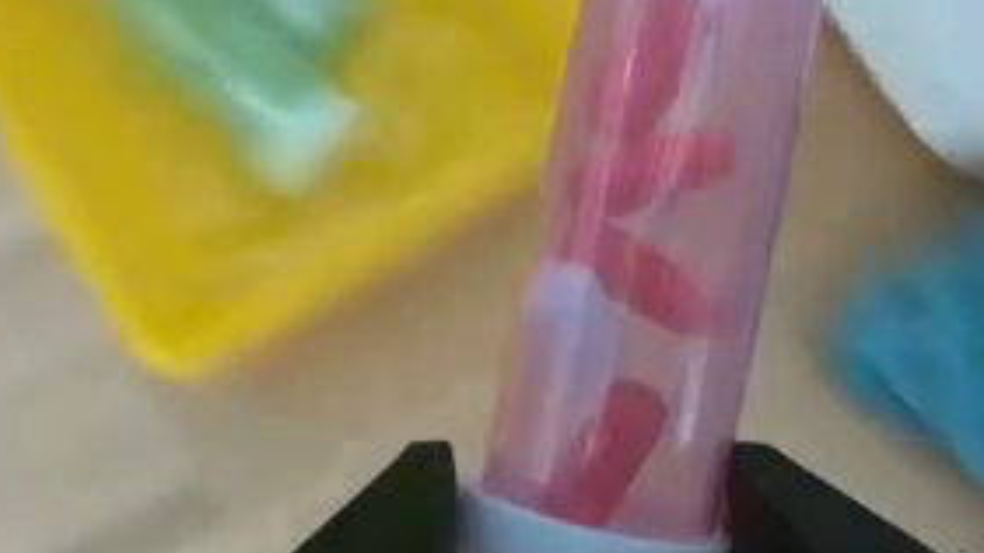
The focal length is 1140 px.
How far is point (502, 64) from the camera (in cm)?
26.2
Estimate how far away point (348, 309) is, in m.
0.253
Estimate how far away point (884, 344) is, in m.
0.256
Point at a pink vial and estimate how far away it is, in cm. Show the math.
Pixel: (639, 253)
Edges: (549, 237), (770, 276)
Size in pixels = sqrt((770 - 549)^2 + (276 - 237)^2) = 224 px
Actual size: about 2.1 cm
Depth = focal length * actual size / size in pixels = 1140 * 2.1 / 224 = 10.7 cm
